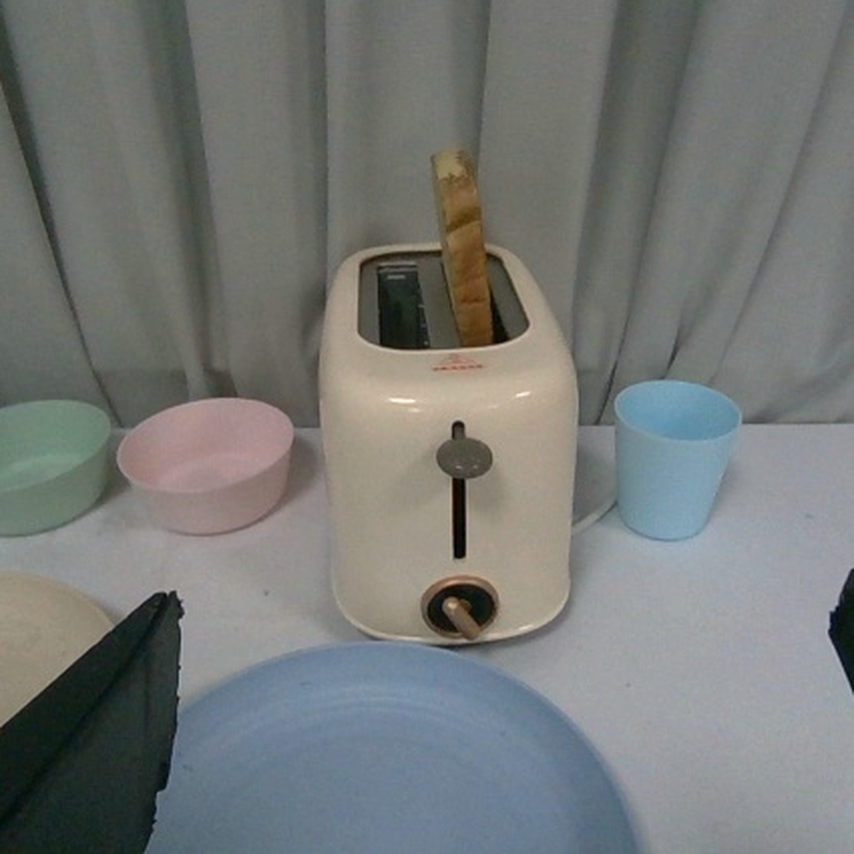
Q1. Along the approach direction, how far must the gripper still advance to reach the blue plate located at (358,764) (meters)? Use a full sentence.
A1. The forward offset of the blue plate located at (358,764) from the gripper's fingertips along the gripper's pointing direction is 0.163 m.

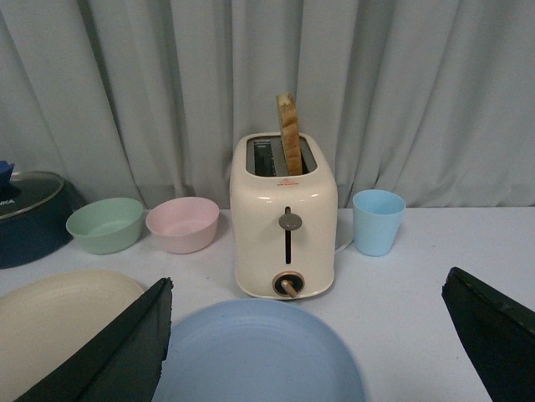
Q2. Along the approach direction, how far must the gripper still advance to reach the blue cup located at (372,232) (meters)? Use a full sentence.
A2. The forward offset of the blue cup located at (372,232) from the gripper's fingertips along the gripper's pointing direction is 0.329 m.

